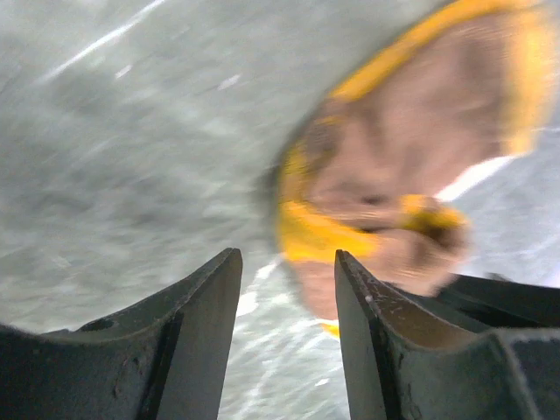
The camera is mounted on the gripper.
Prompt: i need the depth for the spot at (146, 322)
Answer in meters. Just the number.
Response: 0.079

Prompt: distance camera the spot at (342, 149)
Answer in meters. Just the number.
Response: 0.165

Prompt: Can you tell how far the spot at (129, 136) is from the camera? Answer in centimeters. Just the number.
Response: 14.0

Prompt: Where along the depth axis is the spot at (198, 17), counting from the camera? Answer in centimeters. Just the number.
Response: 12.9

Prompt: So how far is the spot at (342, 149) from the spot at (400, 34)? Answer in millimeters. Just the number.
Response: 64

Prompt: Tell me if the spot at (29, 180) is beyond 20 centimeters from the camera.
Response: no

